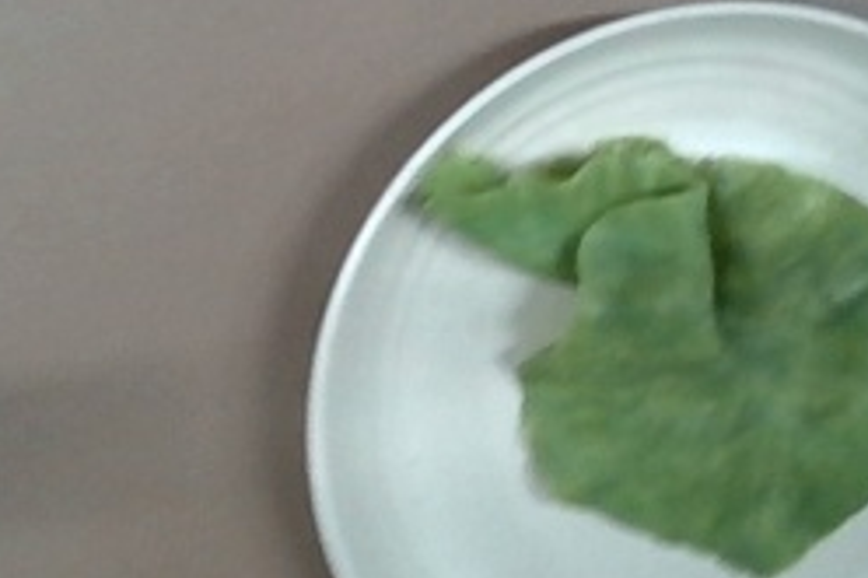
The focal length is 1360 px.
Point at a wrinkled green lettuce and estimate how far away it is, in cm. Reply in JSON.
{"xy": [729, 397], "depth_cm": 33.6}
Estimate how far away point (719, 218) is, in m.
0.331
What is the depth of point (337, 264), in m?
0.333
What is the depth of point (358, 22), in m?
0.325
